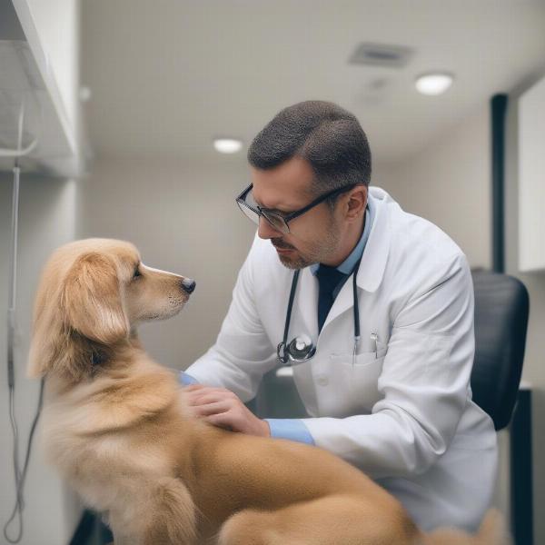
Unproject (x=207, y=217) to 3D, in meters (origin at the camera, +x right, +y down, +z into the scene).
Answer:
(-0.12, -0.10, 0.99)

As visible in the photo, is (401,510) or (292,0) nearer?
(401,510)

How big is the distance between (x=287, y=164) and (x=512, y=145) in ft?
2.34

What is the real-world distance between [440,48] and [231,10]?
1.66 feet

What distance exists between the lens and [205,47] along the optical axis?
1.14m

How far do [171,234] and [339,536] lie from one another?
1.86 feet

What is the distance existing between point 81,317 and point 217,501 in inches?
12.6

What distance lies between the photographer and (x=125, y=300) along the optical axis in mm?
777

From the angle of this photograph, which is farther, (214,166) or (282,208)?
(214,166)

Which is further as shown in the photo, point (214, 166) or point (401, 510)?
point (214, 166)

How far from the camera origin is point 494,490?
1.03m

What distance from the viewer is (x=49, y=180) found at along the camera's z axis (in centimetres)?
93

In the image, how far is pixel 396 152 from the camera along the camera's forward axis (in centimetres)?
104

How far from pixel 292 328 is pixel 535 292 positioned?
70cm

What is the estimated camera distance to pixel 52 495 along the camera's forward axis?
0.87 metres

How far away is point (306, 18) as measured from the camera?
1.19 meters

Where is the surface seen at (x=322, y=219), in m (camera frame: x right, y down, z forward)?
(0.09, -0.09, 0.89)

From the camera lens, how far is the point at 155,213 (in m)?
0.97

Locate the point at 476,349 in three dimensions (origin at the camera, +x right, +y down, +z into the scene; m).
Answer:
(0.39, 0.15, 1.01)

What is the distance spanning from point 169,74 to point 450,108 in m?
0.64

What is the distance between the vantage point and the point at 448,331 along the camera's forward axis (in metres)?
0.86

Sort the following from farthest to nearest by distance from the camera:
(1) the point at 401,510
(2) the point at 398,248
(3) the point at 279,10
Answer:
1. (3) the point at 279,10
2. (2) the point at 398,248
3. (1) the point at 401,510

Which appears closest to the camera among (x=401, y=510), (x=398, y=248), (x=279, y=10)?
(x=401, y=510)
